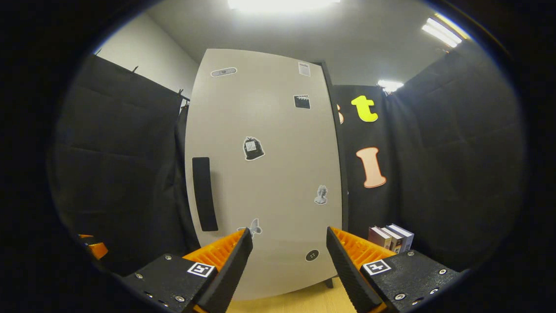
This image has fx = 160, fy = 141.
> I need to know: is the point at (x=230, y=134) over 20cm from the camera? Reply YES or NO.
YES
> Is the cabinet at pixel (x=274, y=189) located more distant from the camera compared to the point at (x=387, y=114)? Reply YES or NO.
NO
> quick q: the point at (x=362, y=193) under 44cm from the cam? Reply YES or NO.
NO
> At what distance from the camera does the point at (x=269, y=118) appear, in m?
0.327m
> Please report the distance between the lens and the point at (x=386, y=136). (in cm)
90.0cm
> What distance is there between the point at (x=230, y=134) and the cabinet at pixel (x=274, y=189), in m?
0.153m
